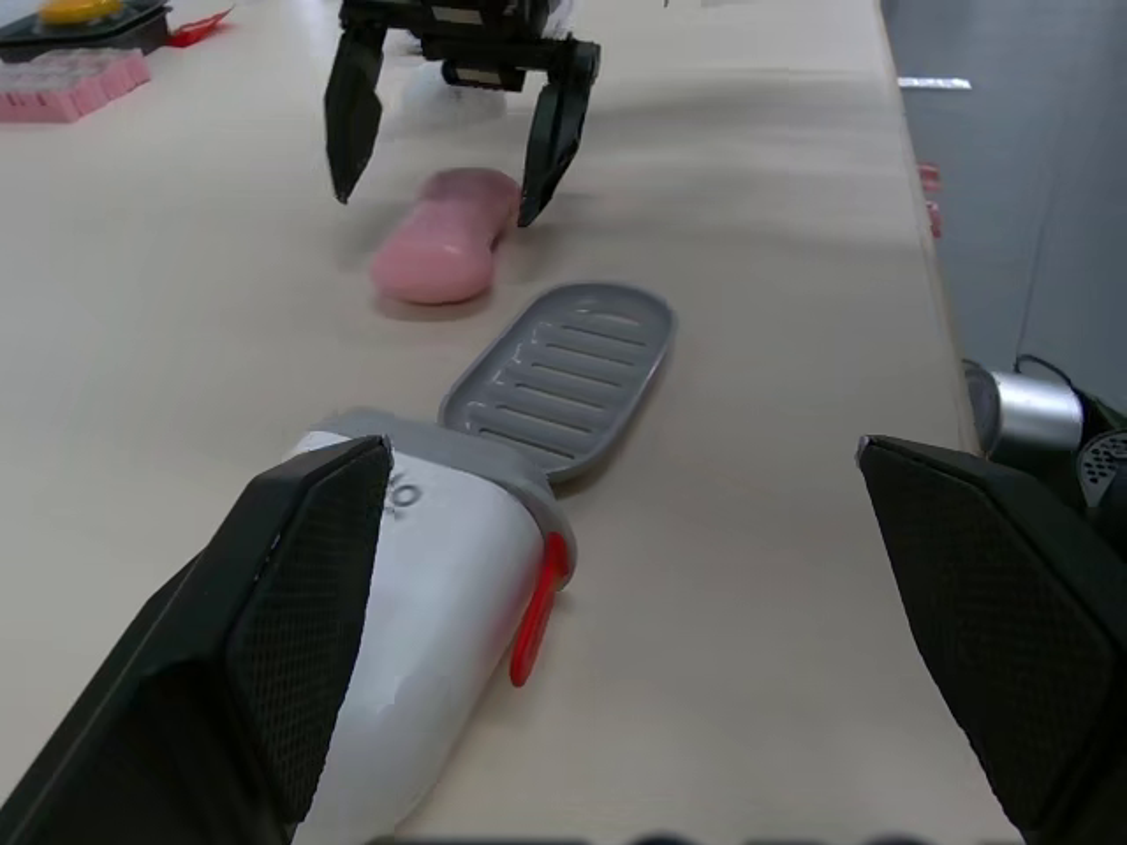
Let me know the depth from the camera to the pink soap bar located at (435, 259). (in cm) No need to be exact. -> About 25 cm.
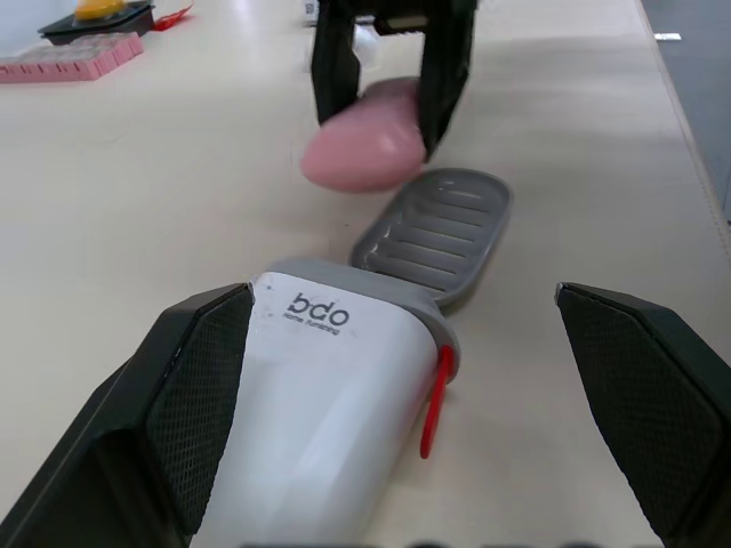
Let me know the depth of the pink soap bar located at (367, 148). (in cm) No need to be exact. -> About 16 cm.
